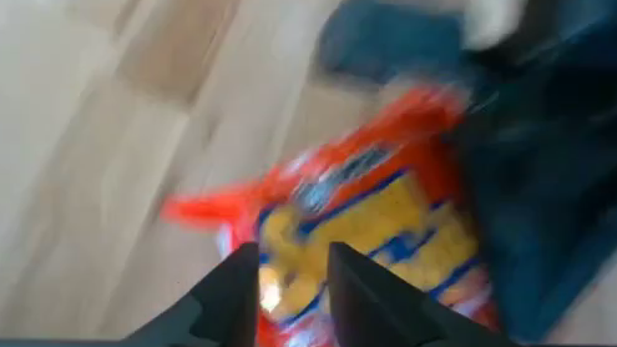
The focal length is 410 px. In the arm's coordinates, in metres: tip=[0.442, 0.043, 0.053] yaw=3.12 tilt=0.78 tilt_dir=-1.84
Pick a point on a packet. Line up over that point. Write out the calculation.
Packet: at (365, 194)
Going straight down, the gripper lands at: (253, 295)
Error right in the image ~ 0.033 m
Error up in the image ~ 0.032 m
Image right, in the arm's axes = (cos(yaw), sin(yaw)) = (cos(3.12), sin(3.12)) = (-1.000, 0.022)
Image up, in the arm's axes = (-sin(yaw), cos(yaw)) = (-0.022, -1.000)
Move = error right * image right + error up * image up = 0.033 * (-1.000, 0.022) + 0.032 * (-0.022, -1.000) = (-0.034, -0.031) m
Goal = tip + move = (0.442, 0.043) + (-0.034, -0.031) = (0.408, 0.012) m
Distance to move = sqrt((-0.034)**2 + (-0.031)**2) = 0.046 m
Lined up already (within 0.02 m)? 0.046 >= 0.02, so no
